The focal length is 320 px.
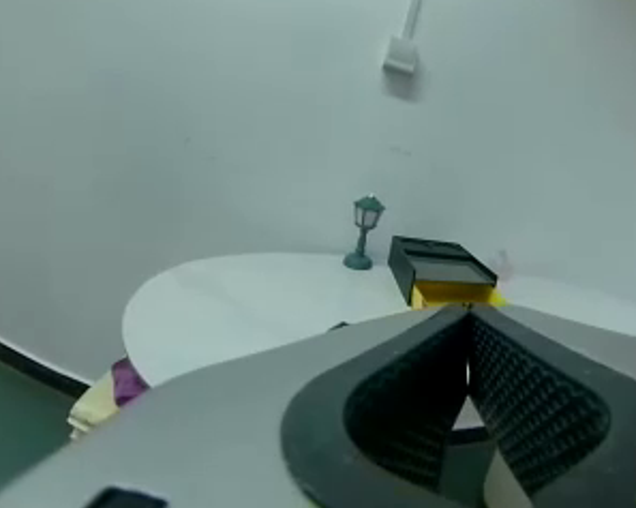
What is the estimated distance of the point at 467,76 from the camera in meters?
0.782

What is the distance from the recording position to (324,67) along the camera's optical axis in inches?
32.03

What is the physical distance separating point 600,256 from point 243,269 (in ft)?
4.042

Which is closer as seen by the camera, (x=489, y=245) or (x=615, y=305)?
(x=615, y=305)

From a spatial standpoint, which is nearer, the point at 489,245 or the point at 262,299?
the point at 262,299

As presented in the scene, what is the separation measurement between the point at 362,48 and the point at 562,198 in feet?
2.783

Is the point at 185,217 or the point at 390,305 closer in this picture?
the point at 390,305

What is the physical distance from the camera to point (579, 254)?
0.955 meters

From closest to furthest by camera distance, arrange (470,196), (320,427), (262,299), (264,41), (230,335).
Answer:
(320,427), (230,335), (262,299), (264,41), (470,196)

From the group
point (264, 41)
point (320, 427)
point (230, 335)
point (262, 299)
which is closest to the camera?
point (320, 427)

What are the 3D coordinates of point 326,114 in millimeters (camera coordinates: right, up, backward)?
(5, 372, -855)

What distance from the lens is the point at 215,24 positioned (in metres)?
0.799

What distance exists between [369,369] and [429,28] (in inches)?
38.78

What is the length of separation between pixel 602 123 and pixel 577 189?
289mm

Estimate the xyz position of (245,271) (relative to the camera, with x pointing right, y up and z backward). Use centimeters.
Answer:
(-15.7, -3.9, -76.9)

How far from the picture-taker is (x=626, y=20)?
62.0 centimetres

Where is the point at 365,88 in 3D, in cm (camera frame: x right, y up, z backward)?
(10.5, 44.9, -82.4)

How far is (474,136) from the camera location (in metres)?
0.842

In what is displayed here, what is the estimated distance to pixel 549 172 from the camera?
0.861 meters

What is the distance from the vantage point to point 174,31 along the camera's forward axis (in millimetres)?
813

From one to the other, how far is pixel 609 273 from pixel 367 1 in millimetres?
1377

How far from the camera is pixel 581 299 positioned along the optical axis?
0.747 metres

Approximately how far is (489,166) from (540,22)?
1.820ft
